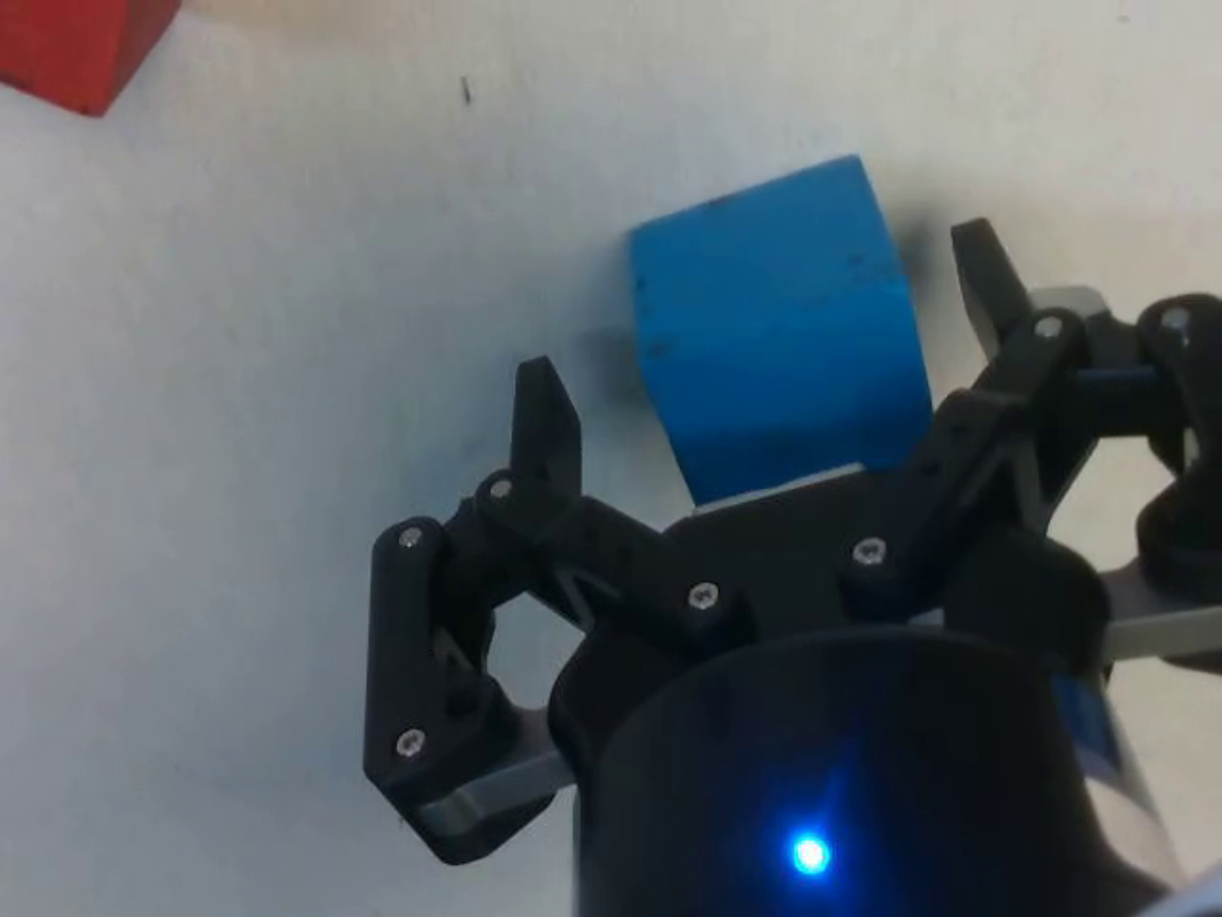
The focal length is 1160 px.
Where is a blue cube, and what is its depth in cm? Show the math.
Pixel: (774, 323)
Edges: (642, 367), (912, 300)
Size in the image = √((912 - 642)² + (367 - 300)²) = 278 px
Physical size ≈ 4.9 cm
Distance from the camera = focal length × physical size / size in the image = 1160 × 4.9 / 278 = 20.4 cm
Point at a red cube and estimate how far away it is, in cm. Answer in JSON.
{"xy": [67, 41], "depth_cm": 17.5}
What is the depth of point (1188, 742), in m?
0.372
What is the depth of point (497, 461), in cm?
29.1
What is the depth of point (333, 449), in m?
0.289
